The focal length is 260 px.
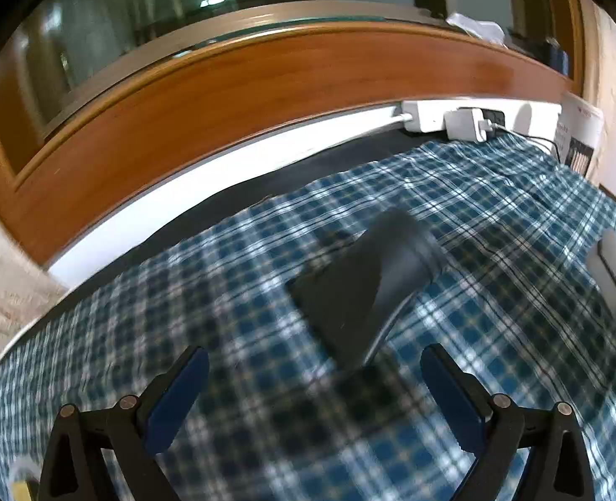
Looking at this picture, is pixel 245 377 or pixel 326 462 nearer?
pixel 326 462

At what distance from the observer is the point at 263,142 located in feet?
0.858

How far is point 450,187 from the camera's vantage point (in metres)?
0.220

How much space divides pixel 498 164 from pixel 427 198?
14.0cm

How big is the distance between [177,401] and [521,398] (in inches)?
6.46

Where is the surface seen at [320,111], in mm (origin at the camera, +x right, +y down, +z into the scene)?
(13, -157, 261)

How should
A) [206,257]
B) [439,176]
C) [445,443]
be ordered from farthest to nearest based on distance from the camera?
[439,176]
[206,257]
[445,443]

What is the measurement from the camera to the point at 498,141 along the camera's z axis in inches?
11.04

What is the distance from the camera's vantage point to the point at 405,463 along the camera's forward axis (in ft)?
0.271

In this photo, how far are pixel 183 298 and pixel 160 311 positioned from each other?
0.077ft

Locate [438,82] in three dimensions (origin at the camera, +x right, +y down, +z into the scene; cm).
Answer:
(18.4, -25.0, 28.2)

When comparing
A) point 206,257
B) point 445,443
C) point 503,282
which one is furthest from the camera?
point 206,257

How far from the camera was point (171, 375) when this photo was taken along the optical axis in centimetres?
7.4

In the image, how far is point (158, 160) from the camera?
8.60 inches

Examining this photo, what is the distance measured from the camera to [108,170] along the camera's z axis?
0.194 meters

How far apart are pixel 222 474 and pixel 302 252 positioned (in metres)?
0.157

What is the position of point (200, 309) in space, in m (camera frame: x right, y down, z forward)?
(-0.077, 0.041, 0.170)

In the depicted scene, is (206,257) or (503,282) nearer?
(503,282)

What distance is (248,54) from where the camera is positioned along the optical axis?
0.621 ft

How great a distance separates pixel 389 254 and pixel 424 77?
0.308 metres

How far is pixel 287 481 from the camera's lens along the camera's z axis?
8.6 cm
